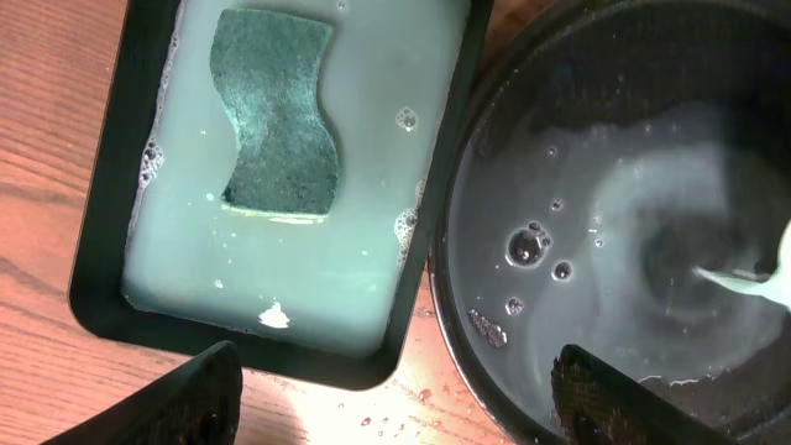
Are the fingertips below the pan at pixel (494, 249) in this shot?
Yes
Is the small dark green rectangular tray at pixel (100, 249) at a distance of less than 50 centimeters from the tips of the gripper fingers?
Yes
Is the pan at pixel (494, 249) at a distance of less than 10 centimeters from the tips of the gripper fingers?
No
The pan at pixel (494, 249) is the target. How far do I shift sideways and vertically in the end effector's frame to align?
Right 6.6 centimeters and down 6.4 centimeters
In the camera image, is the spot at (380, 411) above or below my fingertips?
Below
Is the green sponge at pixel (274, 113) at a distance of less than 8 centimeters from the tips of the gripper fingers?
No
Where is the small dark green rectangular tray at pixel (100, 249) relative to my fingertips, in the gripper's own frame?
Left 17.3 centimeters, down 4.3 centimeters and forward 13.0 centimeters
